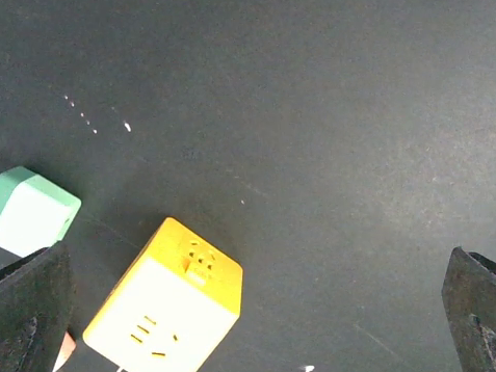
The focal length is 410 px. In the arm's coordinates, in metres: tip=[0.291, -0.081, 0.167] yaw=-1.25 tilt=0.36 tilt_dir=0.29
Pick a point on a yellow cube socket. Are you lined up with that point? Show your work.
Yellow cube socket: pixel (171, 309)
Where the gripper would land: (258, 163)
Offset right in the picture ≈ -0.044 m
Offset up in the picture ≈ -0.065 m
Picture right, in the arm's axes = (cos(yaw), sin(yaw)) = (cos(-1.25), sin(-1.25)) = (0.315, -0.949)
Picture up, in the arm's axes = (-sin(yaw), cos(yaw)) = (0.949, 0.315)
Move = offset right × picture right + offset up × picture up = -0.044 × (0.315, -0.949) + (-0.065) × (0.949, 0.315) = (-0.076, 0.021) m
New position = tip + move = (0.291, -0.081) + (-0.076, 0.021) = (0.215, -0.060) m
Length of the move = √((-0.076)² + 0.021²) = 0.079 m
Lined up (within 0.02 m)? 0.079 ≥ 0.02, so no
